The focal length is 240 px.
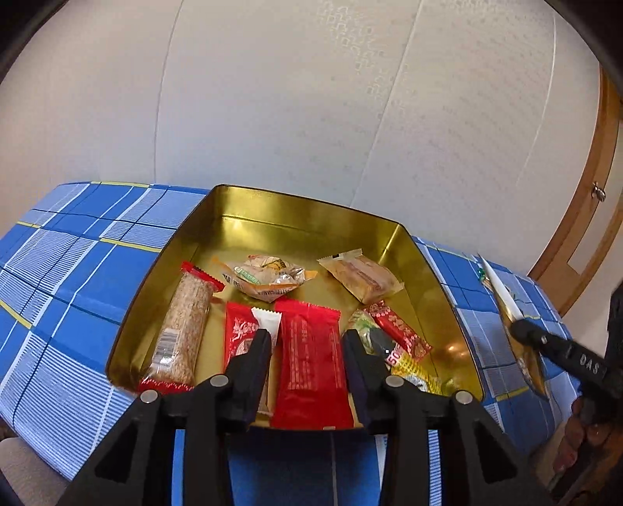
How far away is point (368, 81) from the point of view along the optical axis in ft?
0.93

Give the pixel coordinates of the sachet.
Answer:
(503, 288)

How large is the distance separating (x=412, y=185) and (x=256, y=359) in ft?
1.43

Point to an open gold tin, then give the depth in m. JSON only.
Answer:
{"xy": [296, 211], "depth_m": 0.320}

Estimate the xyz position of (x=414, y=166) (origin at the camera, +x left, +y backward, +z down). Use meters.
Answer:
(-0.200, -0.380, -0.194)

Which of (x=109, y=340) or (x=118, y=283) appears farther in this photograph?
(x=118, y=283)

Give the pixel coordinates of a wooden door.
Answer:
(583,218)

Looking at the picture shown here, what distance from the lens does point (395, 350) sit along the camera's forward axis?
174 millimetres

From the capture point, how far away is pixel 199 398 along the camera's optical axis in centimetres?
6.4

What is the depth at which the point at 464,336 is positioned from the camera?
0.588ft

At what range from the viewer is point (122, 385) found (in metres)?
0.10

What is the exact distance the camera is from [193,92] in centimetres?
27.9

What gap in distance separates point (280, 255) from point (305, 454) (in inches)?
8.58

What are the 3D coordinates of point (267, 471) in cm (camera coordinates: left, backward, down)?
(2.6, -11.3, 13.3)

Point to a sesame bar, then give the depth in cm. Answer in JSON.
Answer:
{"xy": [182, 330], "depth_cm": 14.2}

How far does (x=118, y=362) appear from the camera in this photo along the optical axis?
10.4cm

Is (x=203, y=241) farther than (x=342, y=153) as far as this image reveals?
No

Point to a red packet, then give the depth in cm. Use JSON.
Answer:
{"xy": [312, 351], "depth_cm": 17.7}

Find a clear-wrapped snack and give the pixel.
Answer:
[268, 274]

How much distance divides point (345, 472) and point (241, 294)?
0.18 m

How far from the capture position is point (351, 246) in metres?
0.34

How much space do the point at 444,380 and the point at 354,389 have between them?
0.17 m

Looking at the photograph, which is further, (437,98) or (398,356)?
(437,98)
